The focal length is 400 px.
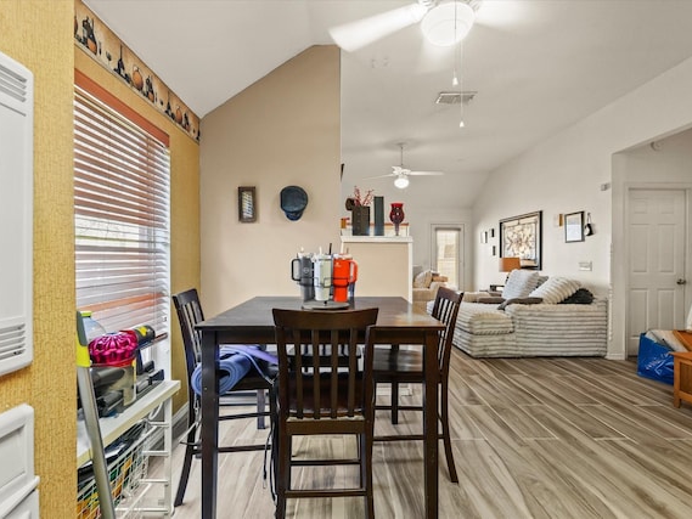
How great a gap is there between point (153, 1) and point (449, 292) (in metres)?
2.13

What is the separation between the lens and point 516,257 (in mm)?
7200

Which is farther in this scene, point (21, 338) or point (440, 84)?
point (440, 84)

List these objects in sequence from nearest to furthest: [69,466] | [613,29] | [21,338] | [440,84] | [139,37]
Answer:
[21,338] < [69,466] < [139,37] < [613,29] < [440,84]

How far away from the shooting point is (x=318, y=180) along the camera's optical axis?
11.0 ft

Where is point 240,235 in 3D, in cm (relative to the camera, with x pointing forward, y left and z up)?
(334, 89, 21)

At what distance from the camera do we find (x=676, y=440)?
250 cm

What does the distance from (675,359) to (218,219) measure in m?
3.82

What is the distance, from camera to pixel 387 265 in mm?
3362

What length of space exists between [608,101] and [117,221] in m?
5.19

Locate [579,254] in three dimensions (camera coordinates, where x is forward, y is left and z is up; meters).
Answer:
(5.31, -3.11, 0.06)

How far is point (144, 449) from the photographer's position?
1.55 m

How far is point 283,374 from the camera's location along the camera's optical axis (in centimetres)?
147

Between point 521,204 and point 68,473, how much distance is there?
752cm

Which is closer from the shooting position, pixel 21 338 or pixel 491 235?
pixel 21 338

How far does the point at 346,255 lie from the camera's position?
1.94 metres

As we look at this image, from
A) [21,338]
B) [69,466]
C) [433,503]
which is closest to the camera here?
[21,338]

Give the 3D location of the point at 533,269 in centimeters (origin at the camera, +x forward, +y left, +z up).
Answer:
(659, -310, -16)

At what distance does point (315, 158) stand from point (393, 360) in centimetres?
193

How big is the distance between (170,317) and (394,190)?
727 centimetres

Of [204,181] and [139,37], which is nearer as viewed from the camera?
[139,37]

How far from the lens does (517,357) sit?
4656 mm

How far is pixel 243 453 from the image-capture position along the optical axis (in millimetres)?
2355
